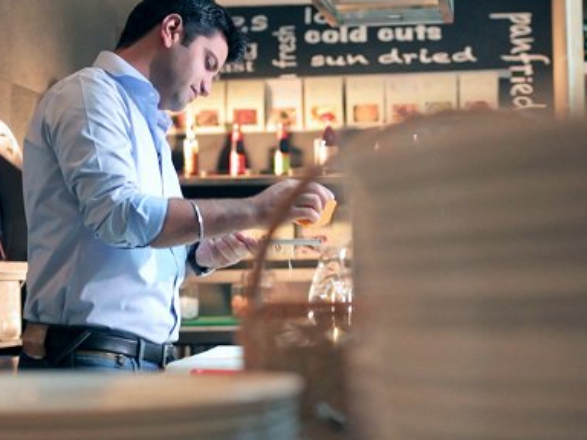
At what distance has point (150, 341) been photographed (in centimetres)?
291

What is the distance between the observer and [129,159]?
275cm

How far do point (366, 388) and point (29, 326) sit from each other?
2256 mm

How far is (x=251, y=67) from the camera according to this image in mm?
7096

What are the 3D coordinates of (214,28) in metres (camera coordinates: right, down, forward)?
(-0.22, -0.53, 3.37)

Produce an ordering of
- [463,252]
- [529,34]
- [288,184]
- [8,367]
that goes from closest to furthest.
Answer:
[463,252]
[288,184]
[8,367]
[529,34]

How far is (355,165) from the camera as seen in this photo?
25.5 inches

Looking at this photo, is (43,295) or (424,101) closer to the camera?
(43,295)

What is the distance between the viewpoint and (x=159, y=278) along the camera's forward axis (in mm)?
2937

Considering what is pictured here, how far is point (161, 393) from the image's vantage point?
660 mm

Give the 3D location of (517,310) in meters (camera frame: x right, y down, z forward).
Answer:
(0.10, 0.04, 0.55)

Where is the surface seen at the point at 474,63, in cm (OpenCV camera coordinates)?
(105, -90, 700)

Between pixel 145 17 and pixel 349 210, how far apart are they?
8.73 ft

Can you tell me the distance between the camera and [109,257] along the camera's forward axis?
9.25 ft

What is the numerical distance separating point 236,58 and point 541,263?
10.2 feet

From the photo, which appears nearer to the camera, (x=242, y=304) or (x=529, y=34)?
(x=242, y=304)

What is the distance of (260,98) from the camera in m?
7.16

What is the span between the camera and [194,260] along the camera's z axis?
3298 millimetres

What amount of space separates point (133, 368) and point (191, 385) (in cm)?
215

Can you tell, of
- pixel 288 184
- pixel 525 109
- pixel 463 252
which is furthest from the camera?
pixel 288 184

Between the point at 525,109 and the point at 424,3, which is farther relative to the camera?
the point at 424,3

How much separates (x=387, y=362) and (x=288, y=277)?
6194 millimetres

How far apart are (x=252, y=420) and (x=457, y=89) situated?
6573 millimetres
